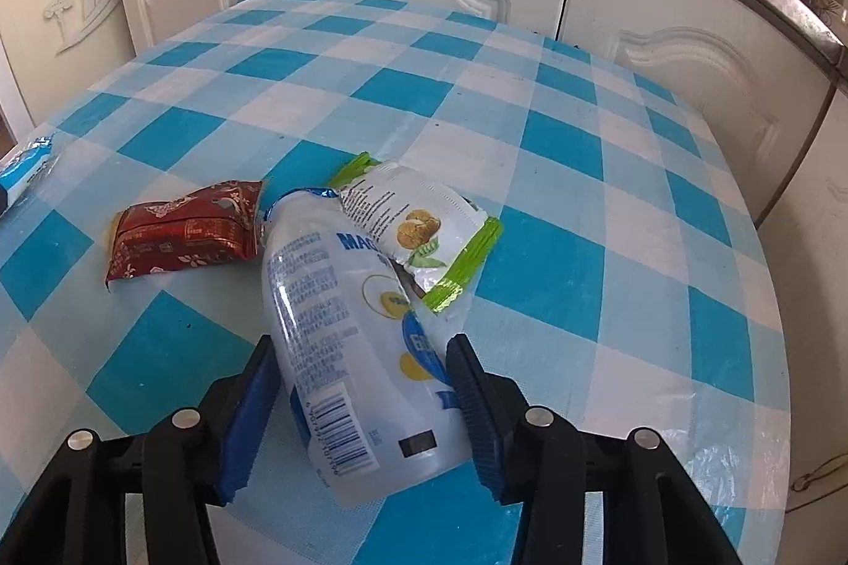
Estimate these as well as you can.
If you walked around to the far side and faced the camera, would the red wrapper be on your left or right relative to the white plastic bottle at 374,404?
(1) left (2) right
2
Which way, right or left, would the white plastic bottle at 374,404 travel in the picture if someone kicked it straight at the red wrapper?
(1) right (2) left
2
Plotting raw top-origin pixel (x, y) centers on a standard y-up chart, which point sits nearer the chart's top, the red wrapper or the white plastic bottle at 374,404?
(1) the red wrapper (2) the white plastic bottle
2
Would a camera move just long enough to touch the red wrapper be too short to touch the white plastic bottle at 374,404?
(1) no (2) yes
1
